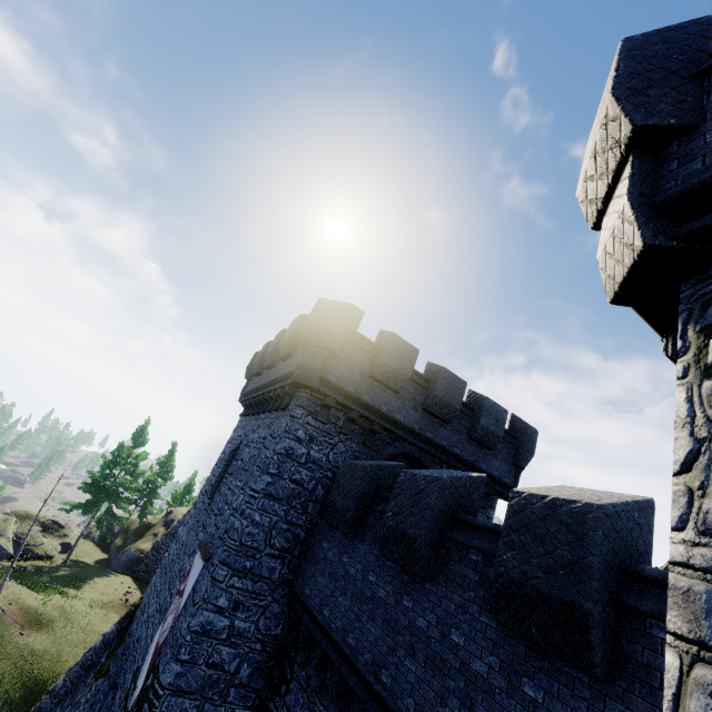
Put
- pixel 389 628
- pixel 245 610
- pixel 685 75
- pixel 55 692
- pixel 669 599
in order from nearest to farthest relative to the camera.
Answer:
pixel 669 599
pixel 685 75
pixel 389 628
pixel 245 610
pixel 55 692

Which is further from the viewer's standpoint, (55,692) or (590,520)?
(55,692)

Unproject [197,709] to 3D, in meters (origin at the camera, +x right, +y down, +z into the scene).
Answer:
(-4.05, 9.01, 9.09)

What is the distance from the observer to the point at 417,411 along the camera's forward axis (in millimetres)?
13422

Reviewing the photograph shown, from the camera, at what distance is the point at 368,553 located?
8.39 meters

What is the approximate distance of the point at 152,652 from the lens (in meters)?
10.5

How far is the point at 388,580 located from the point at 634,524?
475 cm

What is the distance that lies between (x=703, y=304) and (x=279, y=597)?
11.8 meters

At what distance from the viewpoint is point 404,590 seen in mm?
6953

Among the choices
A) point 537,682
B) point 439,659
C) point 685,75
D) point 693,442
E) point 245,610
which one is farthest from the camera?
point 245,610

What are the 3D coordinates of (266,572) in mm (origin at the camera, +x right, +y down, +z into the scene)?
(-2620, 6330, 10414)

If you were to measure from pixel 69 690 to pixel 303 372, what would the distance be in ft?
55.7

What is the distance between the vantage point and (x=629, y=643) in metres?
3.96

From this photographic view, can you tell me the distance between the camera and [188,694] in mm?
9055

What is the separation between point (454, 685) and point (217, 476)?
1305 centimetres

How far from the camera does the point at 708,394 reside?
2660mm

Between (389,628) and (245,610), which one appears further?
(245,610)

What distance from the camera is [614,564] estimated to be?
430 centimetres

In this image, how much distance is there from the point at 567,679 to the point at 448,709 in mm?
1965

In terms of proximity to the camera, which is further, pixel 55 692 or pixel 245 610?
pixel 55 692

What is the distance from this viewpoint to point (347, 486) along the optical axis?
9.73 meters

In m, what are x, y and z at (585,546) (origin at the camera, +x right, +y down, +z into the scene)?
(2.79, 2.31, 4.32)

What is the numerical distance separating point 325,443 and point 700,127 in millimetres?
10886
